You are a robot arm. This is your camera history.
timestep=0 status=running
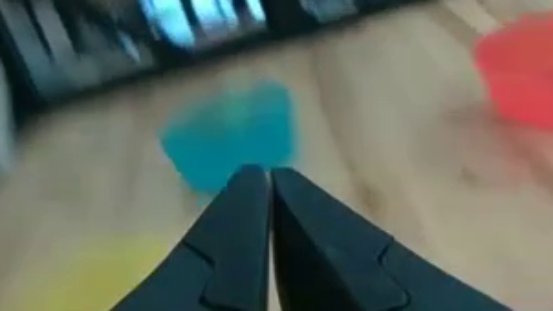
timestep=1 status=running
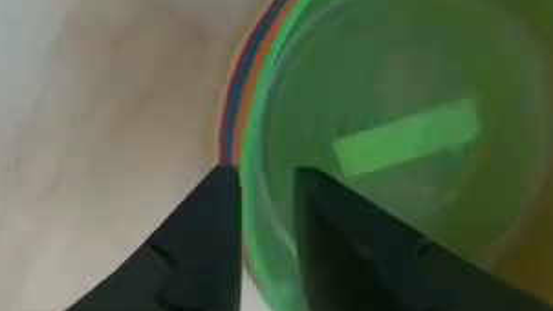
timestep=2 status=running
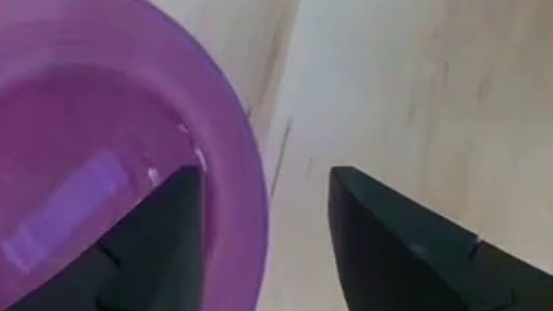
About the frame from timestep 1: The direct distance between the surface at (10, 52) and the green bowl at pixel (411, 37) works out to 11.6 cm.
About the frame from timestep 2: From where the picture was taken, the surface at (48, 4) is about 15.3 cm away.
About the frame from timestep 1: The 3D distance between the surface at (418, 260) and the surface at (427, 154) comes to 10.8 cm.
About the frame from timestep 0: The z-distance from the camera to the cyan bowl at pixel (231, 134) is 47.1 cm.
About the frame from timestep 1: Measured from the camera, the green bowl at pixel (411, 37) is 16.9 cm away.
